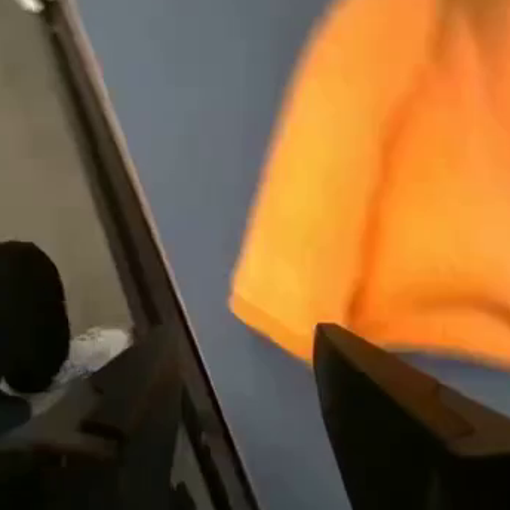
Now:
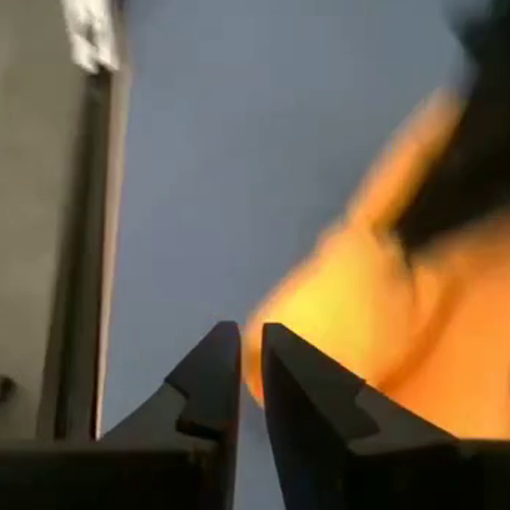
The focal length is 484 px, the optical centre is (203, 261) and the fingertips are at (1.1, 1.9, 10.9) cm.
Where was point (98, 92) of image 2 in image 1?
[53, 27]
